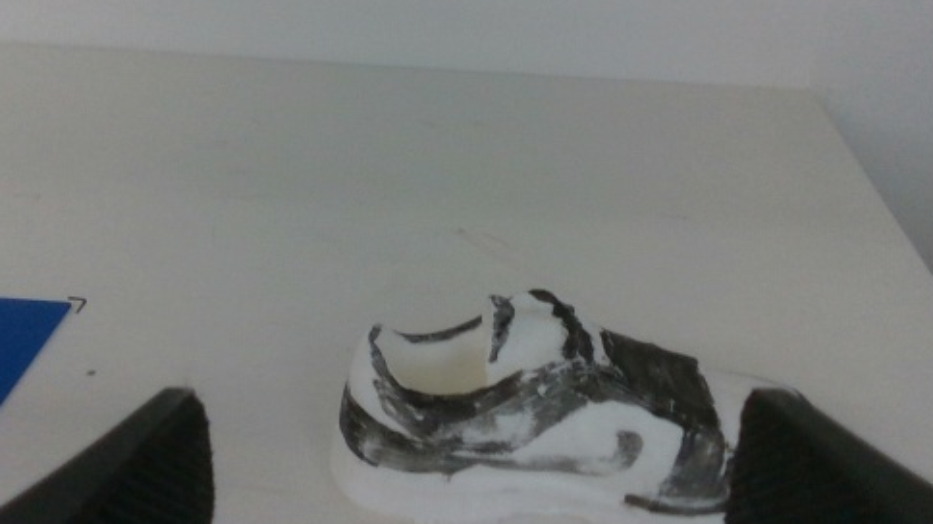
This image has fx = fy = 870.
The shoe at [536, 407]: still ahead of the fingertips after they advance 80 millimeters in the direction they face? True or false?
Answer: True
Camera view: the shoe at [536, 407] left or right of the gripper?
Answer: Right
